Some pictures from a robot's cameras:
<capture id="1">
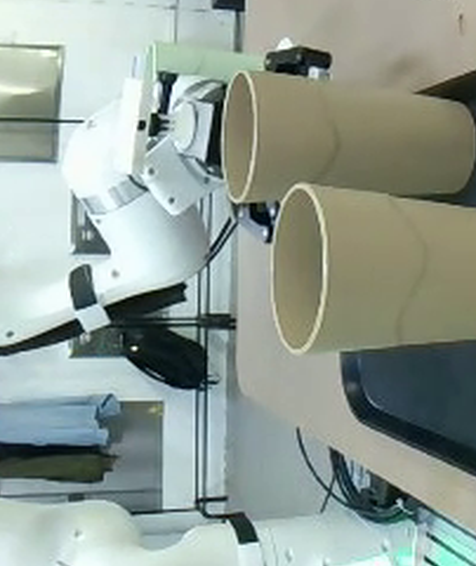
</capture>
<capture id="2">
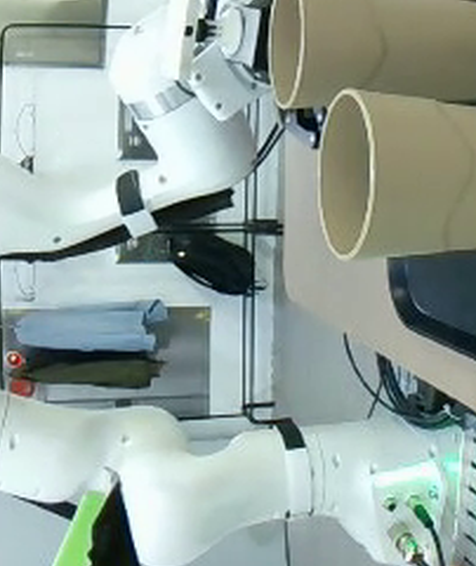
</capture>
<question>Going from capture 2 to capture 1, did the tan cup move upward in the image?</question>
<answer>no</answer>
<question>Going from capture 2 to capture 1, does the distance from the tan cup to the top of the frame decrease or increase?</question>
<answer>increase</answer>
